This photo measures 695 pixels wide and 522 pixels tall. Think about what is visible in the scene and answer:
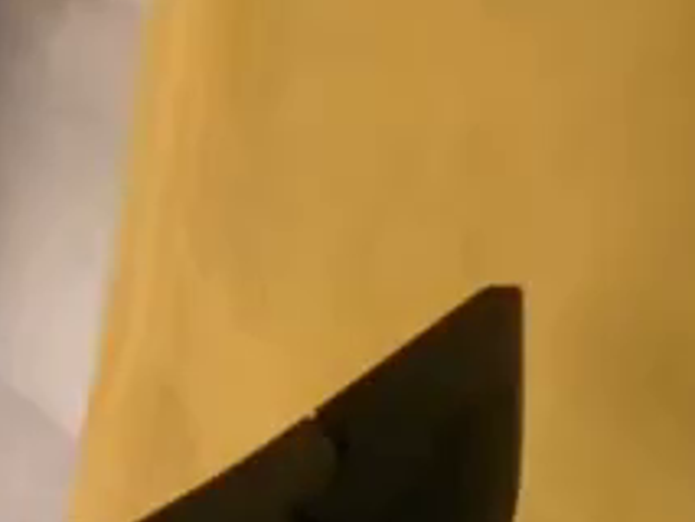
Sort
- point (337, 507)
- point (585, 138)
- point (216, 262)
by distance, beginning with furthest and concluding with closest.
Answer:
point (216, 262), point (585, 138), point (337, 507)

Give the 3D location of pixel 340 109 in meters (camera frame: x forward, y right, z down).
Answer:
(0.138, 0.000, -0.019)

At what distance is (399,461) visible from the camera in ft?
0.228

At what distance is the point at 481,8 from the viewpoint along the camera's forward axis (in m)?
0.123

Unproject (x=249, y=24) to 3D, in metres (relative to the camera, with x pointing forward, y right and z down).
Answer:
(0.143, -0.012, -0.031)

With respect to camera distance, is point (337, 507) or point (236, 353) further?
point (236, 353)

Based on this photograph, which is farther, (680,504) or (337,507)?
(680,504)

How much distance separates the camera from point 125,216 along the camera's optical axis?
0.168 m

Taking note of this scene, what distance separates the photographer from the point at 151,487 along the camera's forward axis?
0.591ft

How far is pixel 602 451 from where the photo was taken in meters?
0.130

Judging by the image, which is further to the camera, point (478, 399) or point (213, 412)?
point (213, 412)

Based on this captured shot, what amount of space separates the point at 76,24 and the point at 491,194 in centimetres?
7.1

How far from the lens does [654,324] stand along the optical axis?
12.1cm

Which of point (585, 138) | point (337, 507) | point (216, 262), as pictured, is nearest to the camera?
point (337, 507)

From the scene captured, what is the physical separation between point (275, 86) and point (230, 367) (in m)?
0.043

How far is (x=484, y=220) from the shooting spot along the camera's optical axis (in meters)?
0.130

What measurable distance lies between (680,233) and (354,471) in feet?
0.202

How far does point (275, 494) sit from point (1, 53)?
0.125 meters

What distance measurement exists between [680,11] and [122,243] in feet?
0.311

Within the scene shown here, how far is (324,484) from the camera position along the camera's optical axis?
0.222 feet

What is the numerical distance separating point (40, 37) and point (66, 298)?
4.2 centimetres

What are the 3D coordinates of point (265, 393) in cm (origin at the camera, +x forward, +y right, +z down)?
(16.0, -1.1, 1.9)

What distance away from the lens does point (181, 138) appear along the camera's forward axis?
15.6cm
